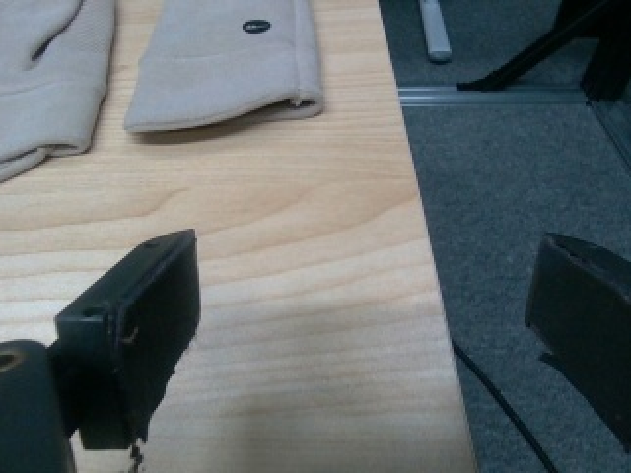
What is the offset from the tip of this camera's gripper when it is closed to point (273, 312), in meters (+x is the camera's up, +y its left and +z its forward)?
(-0.016, 0.023, 0.016)

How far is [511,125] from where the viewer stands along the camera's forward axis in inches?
45.31

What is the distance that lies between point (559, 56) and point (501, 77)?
330mm

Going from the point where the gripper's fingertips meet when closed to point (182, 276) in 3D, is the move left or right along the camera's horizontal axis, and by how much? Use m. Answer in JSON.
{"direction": "left", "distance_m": 0.036}

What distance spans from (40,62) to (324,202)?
173 mm

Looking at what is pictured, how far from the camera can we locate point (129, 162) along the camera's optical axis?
0.583 feet

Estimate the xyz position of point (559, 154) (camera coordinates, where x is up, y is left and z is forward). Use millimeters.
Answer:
(207, -615, 1068)

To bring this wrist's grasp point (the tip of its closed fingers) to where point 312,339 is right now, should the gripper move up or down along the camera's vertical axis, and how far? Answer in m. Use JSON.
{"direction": "down", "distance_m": 0.023}

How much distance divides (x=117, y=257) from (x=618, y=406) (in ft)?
0.462

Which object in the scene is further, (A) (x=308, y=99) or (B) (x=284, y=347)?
(A) (x=308, y=99)

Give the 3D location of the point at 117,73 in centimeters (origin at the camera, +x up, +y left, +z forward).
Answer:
(8.5, 10.3, 22.4)

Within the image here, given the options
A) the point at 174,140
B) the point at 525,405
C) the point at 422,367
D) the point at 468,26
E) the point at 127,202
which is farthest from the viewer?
the point at 468,26

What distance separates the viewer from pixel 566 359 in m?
0.081

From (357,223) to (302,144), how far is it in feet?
0.160

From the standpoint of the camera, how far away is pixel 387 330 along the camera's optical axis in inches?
4.82

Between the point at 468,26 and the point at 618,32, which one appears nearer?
the point at 618,32

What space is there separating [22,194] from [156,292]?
133 millimetres

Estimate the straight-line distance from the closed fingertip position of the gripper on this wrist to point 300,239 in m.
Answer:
0.037

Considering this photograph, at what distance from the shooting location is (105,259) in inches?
5.72

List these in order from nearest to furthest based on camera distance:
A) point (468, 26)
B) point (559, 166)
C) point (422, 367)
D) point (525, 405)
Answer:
point (422, 367)
point (525, 405)
point (559, 166)
point (468, 26)

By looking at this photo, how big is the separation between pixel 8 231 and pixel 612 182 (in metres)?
1.181

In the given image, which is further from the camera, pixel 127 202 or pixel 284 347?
pixel 127 202

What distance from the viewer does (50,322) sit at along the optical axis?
0.428ft

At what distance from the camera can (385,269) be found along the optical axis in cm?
13.6

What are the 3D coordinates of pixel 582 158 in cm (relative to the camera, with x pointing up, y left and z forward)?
(19.4, -66.7, 105.4)

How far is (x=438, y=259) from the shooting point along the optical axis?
2.883 ft

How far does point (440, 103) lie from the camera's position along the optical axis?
1.226m
